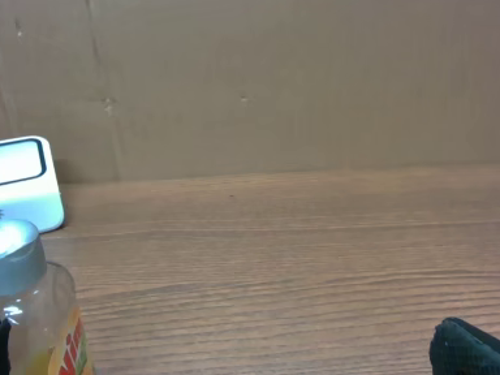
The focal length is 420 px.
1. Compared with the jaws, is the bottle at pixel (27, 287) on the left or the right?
left
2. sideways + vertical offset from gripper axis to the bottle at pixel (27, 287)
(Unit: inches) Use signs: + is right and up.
-3.6, -2.0
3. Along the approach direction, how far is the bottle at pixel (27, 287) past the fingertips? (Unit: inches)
3.2
